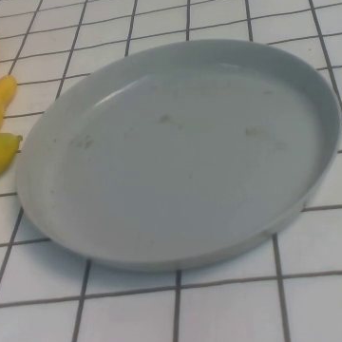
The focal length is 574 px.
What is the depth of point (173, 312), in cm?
27.8
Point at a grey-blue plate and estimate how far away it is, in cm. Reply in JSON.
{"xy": [299, 197], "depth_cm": 30.9}
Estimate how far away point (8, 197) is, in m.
0.363
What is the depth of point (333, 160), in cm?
31.2
